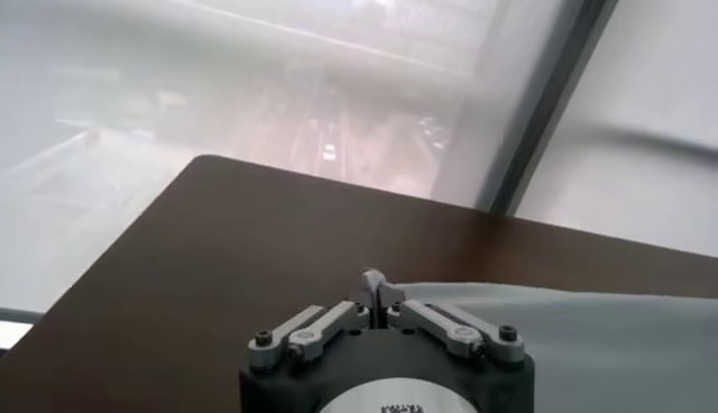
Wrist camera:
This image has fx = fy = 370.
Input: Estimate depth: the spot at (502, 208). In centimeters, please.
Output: 81.1 cm
